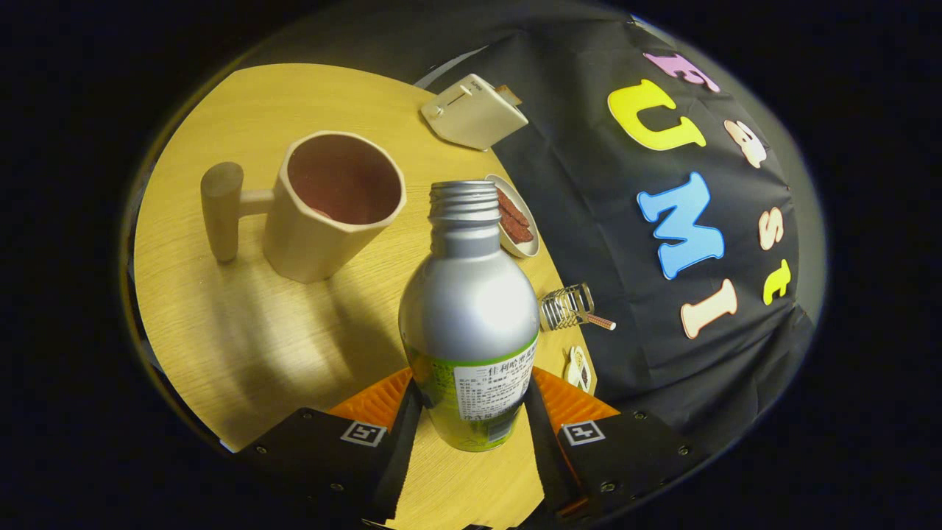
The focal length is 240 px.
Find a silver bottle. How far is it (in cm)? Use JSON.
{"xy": [469, 311], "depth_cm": 8.1}
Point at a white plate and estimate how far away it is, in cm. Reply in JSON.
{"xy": [531, 247], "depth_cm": 49.9}
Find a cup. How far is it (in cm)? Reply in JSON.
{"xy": [335, 199], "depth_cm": 17.8}
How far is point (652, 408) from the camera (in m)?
0.523
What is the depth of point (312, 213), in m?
0.094
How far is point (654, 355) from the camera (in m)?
0.659
